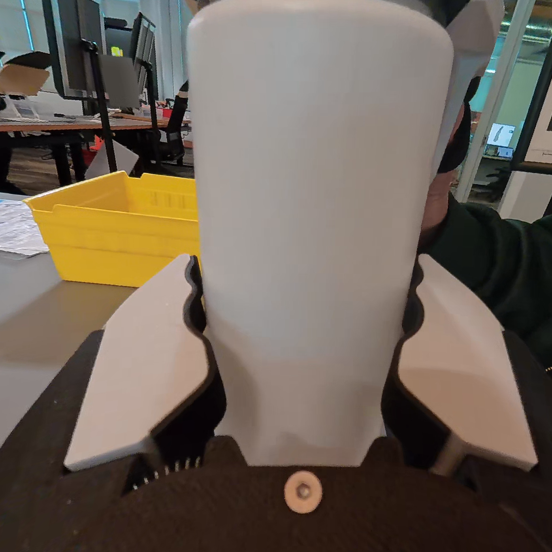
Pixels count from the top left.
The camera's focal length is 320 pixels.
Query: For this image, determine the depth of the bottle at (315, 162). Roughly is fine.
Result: 7 cm
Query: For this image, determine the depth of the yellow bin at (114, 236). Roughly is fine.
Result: 38 cm
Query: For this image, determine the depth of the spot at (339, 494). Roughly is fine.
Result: 5 cm
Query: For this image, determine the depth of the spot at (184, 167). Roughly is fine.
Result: 516 cm
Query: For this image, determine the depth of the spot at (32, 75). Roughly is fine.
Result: 226 cm
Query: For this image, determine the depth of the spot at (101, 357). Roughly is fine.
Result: 8 cm
